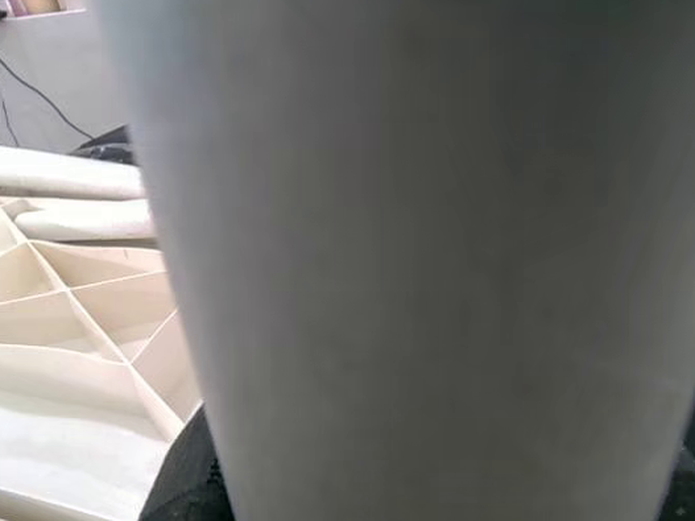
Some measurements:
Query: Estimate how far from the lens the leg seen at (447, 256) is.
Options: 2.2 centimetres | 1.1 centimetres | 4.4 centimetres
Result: 4.4 centimetres
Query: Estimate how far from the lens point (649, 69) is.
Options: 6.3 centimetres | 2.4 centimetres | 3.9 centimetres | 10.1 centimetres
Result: 3.9 centimetres
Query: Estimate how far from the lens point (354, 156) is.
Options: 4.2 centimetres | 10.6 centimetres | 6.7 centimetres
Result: 4.2 centimetres
